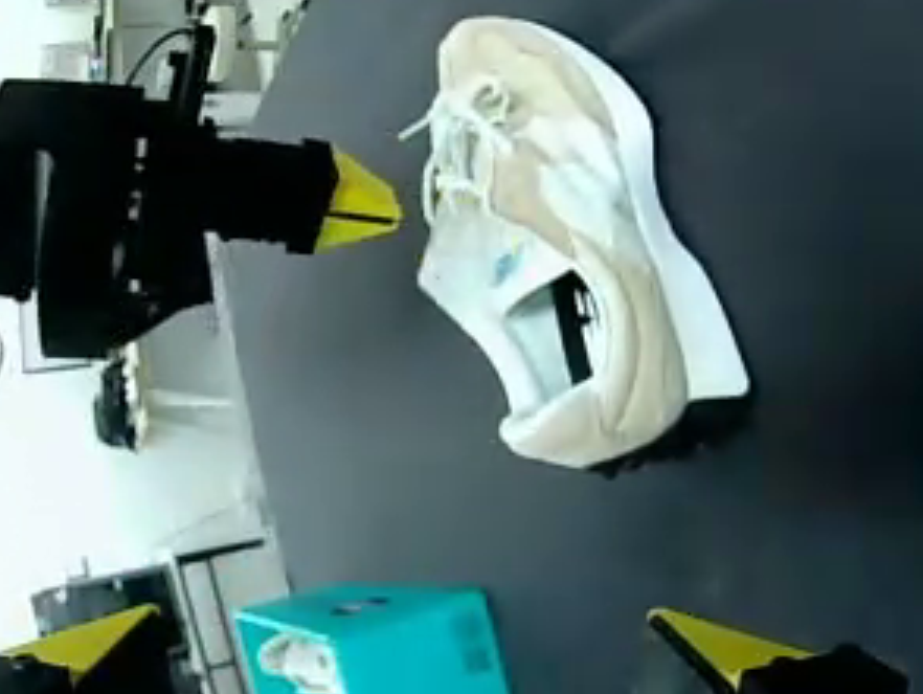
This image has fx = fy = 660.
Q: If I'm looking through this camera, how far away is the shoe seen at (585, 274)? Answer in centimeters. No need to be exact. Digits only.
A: 28
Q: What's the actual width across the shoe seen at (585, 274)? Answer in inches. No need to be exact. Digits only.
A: 5
